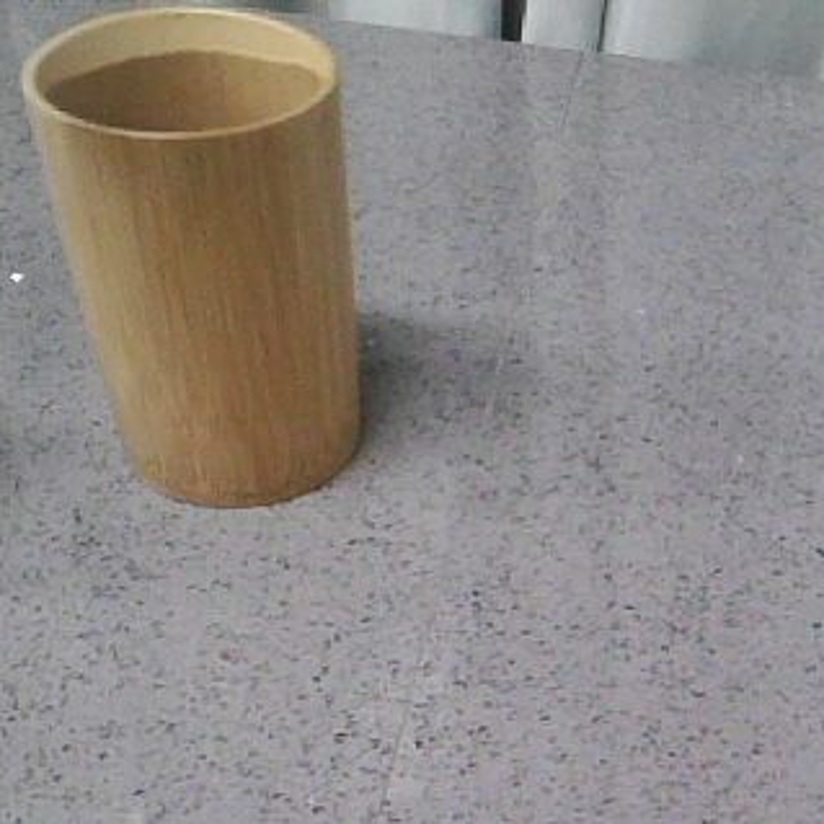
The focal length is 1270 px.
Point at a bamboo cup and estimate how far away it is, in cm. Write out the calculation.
Location: (205, 187)
Endpoints: (78, 288), (348, 218)
Apparent span = sqrt((348 - 78)^2 + (288 - 218)^2) = 279 px
Actual span ≈ 7.8 cm
Distance = focal length * actual span / apparent span = 1270 * 7.8 / 279 = 35.5 cm
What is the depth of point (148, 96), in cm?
37.7
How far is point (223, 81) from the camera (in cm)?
37.8
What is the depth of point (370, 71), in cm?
63.3
